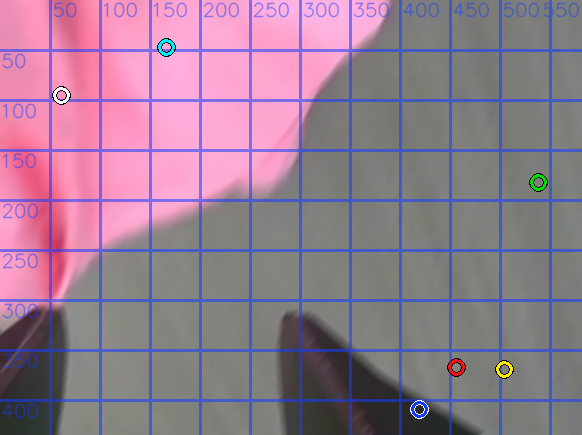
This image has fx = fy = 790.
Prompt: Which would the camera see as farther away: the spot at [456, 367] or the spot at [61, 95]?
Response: spot at [456, 367]

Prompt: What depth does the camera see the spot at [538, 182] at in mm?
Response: 349

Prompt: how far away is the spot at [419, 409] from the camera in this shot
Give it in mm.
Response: 99

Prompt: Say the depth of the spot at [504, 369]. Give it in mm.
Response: 386

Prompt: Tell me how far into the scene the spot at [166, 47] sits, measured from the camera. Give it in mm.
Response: 250

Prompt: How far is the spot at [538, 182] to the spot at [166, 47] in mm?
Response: 178

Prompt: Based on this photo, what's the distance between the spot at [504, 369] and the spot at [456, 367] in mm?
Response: 26

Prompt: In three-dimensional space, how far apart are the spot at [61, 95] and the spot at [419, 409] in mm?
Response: 175

